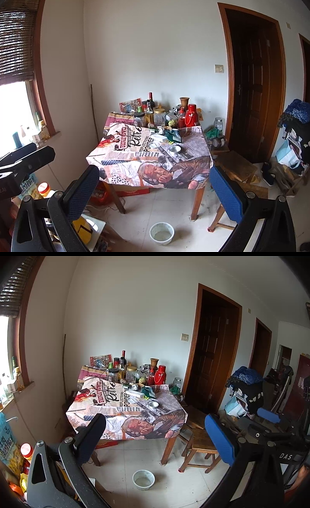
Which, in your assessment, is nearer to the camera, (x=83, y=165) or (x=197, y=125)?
(x=197, y=125)

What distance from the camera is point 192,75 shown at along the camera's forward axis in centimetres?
116.4

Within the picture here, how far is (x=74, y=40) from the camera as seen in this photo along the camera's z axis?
96.7cm

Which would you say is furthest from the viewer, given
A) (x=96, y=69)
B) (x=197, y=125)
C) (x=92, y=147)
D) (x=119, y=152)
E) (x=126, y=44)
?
(x=92, y=147)

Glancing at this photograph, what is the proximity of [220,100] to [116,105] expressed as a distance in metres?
1.111

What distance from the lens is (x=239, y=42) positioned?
149.2cm

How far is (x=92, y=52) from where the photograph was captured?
1190 mm

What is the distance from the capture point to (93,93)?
1.383 m

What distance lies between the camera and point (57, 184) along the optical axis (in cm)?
79.2

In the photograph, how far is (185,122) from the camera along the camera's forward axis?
3.335 feet

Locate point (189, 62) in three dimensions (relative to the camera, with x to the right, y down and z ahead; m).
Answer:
(0.333, -0.610, 1.118)

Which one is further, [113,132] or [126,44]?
[126,44]

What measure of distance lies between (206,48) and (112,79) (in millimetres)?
1007

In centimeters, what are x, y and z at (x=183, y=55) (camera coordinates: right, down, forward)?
(27.1, -67.5, 110.0)

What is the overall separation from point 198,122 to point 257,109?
1334 millimetres

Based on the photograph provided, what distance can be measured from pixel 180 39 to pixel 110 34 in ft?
2.410

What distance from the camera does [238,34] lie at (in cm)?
141.3

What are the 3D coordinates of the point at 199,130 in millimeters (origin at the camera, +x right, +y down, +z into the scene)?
(341, 29, 959)

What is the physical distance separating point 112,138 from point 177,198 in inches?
34.47

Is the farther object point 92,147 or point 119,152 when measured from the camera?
point 92,147

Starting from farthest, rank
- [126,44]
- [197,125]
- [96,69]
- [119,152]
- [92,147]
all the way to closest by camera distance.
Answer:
1. [92,147]
2. [96,69]
3. [126,44]
4. [197,125]
5. [119,152]

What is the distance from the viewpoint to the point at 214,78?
113.1 centimetres

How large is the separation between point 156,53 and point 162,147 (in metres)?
0.899
